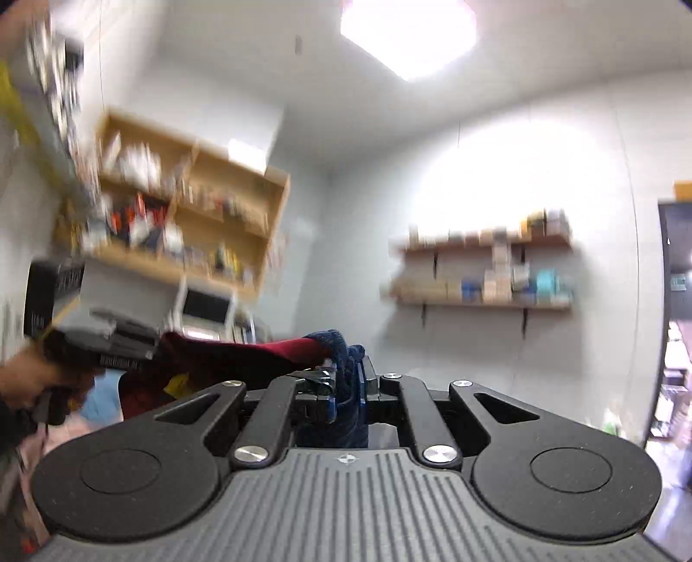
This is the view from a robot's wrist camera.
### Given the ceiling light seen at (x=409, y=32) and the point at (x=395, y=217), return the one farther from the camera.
The point at (x=395, y=217) is the more distant one.

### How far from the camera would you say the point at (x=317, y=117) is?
I'd say 2.77 meters.

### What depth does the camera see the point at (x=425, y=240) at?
1.94 meters from the camera.

